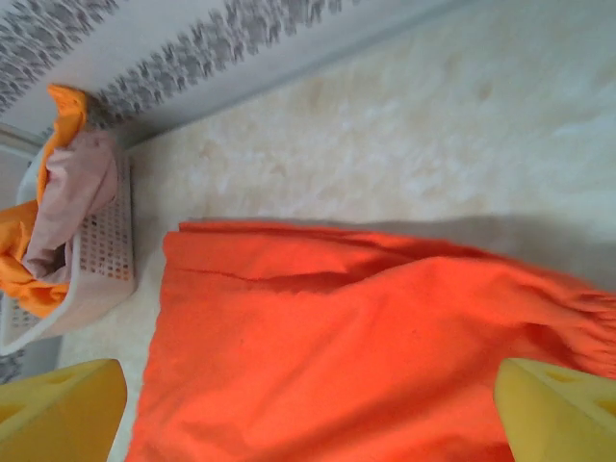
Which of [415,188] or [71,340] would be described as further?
[71,340]

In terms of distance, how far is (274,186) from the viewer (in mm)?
439

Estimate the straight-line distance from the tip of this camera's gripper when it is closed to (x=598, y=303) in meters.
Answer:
0.188

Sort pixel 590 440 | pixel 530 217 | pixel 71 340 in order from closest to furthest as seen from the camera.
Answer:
pixel 590 440
pixel 530 217
pixel 71 340

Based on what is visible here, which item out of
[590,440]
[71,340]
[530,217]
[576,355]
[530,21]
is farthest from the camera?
[71,340]

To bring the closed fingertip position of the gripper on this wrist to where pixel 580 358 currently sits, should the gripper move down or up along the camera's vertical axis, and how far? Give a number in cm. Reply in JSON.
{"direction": "down", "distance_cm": 3.2}

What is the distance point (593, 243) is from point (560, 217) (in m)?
0.026

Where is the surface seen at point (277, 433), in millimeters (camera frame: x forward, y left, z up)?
(340, 28, -180)

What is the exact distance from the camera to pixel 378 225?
345 millimetres

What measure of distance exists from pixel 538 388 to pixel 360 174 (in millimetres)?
306

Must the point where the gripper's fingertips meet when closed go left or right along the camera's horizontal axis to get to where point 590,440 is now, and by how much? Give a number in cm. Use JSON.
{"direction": "right", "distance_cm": 4.8}

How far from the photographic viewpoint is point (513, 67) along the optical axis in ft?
0.991

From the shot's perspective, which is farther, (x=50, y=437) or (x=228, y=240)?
(x=228, y=240)

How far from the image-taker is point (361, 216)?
359 mm

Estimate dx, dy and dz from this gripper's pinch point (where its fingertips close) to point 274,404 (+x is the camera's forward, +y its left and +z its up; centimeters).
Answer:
(25.3, 3.1, -12.0)

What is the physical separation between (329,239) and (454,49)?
0.671ft

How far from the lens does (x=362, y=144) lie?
0.377 meters

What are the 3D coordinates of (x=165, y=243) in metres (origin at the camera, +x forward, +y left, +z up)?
(0.515, 0.195, -0.012)

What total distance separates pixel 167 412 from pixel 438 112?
43.5cm

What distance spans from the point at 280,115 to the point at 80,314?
1.320 ft

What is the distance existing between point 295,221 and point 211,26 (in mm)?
244

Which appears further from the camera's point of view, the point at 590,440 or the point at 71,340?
the point at 71,340

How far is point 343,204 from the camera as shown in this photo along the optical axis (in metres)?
0.374

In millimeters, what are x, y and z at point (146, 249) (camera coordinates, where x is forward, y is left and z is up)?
(581, 249, -23)

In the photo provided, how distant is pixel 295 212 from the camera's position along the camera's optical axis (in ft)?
1.348

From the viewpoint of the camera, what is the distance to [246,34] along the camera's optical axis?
17.08 inches

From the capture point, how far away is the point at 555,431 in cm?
7.4
